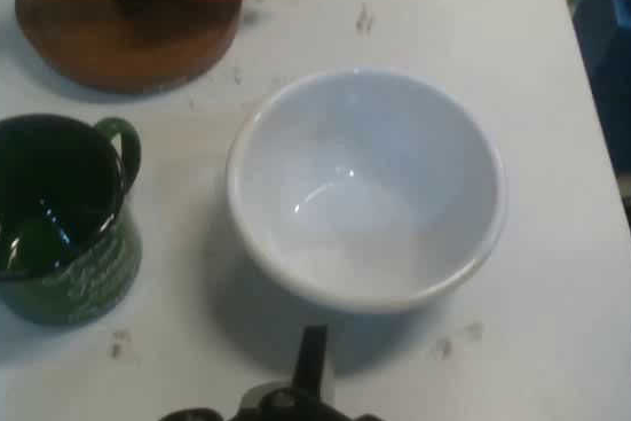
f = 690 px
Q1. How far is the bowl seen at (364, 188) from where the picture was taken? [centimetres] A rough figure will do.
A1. 41

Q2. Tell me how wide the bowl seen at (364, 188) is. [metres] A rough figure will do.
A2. 0.14

